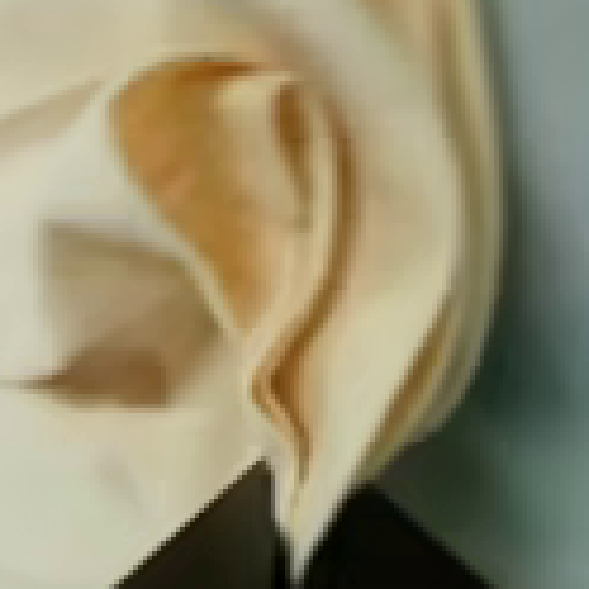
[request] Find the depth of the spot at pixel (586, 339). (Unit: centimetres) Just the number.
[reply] 15.3
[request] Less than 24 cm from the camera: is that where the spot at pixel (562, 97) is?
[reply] Yes
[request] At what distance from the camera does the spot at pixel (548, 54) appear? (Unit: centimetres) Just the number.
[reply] 13.7
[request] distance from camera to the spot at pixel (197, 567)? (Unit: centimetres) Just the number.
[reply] 14.0
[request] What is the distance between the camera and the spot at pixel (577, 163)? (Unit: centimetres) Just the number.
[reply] 14.1
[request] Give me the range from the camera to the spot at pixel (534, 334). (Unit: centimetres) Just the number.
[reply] 15.7
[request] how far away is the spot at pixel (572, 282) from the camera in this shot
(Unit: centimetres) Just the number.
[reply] 15.0
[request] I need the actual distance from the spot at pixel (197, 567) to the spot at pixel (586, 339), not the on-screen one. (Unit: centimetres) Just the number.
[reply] 6.2
